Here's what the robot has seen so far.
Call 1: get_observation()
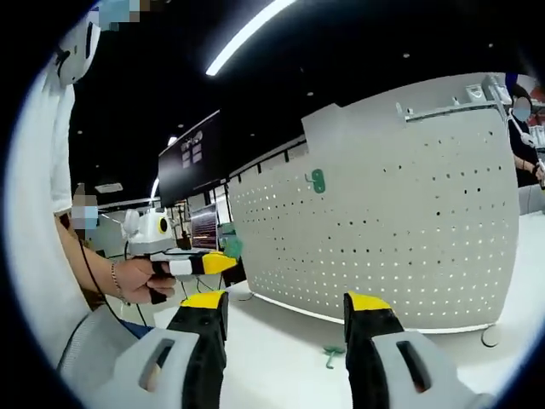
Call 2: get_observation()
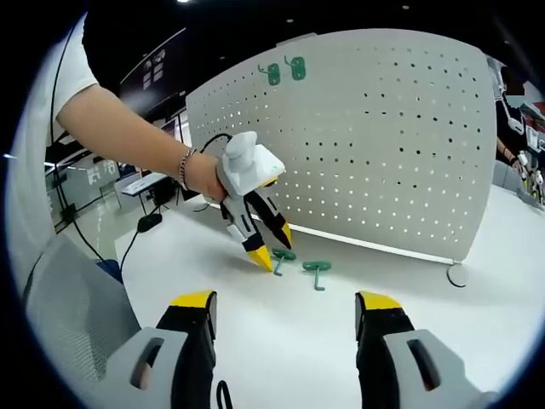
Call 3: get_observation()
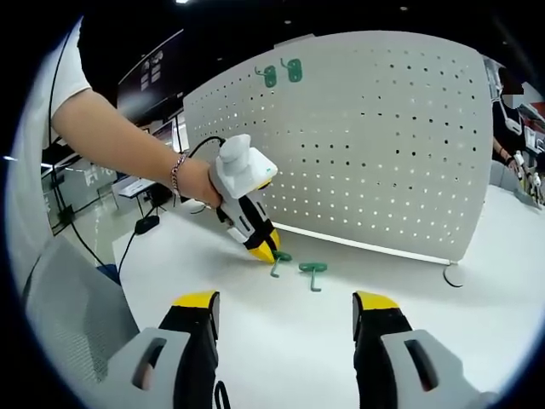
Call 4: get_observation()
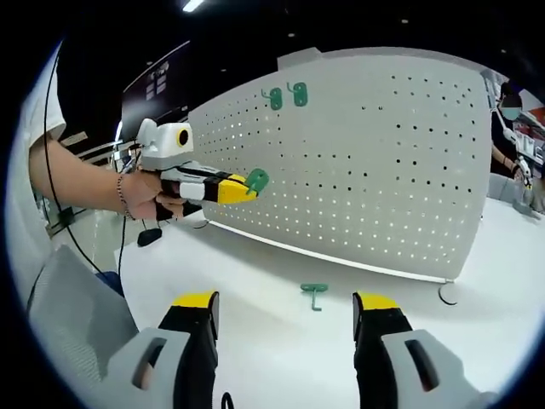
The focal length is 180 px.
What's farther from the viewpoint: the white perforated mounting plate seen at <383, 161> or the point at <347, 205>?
I think the point at <347, 205>.

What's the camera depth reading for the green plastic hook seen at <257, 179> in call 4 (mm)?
I'd say 222 mm.

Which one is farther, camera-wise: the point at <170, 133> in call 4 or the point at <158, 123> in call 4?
The point at <158, 123> in call 4 is further away.

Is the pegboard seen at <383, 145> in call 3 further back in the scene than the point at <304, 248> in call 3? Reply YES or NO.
NO

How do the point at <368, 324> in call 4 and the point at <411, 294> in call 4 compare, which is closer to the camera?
The point at <368, 324> in call 4 is closer.

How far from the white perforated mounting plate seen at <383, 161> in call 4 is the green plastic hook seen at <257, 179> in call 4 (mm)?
185 mm

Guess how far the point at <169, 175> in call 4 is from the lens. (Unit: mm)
Approximately 197 mm.

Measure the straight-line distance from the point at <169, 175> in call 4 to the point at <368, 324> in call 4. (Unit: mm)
Approximately 250 mm.

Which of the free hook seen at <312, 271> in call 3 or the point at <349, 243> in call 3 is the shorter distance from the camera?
Looks like the free hook seen at <312, 271> in call 3.

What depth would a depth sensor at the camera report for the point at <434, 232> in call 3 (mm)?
The point at <434, 232> in call 3 sits about 217 mm away.

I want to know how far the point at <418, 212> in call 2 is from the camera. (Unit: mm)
The point at <418, 212> in call 2 sits about 225 mm away.

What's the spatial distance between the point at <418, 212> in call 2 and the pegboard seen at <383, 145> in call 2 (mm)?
I get 119 mm.

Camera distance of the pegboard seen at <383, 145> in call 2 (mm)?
The pegboard seen at <383, 145> in call 2 sits about 220 mm away.

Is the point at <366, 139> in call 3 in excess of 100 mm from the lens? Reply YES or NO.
YES

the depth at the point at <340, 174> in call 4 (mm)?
280 mm or so.

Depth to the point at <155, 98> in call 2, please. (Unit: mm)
Around 535 mm.

